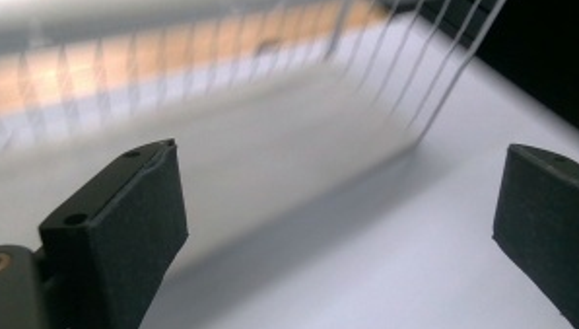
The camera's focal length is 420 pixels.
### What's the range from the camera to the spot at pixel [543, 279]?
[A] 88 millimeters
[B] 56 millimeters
A

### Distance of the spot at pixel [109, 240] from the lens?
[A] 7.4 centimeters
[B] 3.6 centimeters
A

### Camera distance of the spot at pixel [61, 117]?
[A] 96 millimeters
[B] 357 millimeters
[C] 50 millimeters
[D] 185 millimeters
B

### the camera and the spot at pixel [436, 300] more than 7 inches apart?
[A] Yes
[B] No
A

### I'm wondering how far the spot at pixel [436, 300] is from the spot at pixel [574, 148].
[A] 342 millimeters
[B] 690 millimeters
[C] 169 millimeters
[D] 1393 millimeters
A

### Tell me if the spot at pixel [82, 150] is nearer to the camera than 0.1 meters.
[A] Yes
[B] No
B

